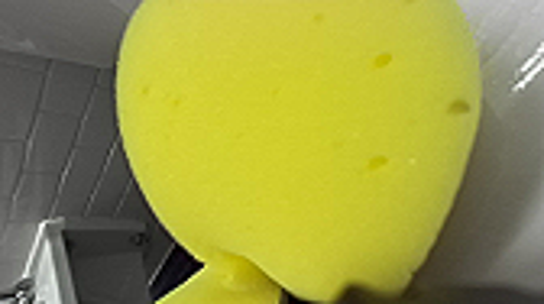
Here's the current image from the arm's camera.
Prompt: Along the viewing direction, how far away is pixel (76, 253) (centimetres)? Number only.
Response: 80.3

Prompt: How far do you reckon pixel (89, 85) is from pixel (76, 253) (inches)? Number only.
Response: 20.1

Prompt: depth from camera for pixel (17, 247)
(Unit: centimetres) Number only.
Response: 72.9

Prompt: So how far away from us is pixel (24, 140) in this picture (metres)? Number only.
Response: 0.582

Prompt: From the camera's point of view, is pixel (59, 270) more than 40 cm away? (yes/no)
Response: yes

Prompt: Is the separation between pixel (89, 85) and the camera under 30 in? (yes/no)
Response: yes

